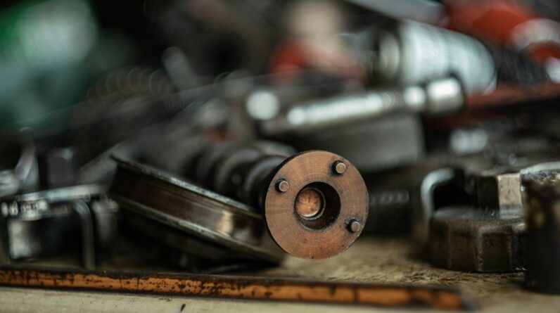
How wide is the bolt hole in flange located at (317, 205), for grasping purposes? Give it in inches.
about 0.7 inches

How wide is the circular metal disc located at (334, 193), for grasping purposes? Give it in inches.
about 1.5 inches

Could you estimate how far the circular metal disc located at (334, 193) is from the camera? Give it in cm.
about 32.0 centimetres

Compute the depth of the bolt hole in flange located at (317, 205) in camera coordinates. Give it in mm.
about 328 millimetres

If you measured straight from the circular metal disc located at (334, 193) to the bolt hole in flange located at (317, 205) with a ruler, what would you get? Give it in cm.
about 1.1 centimetres

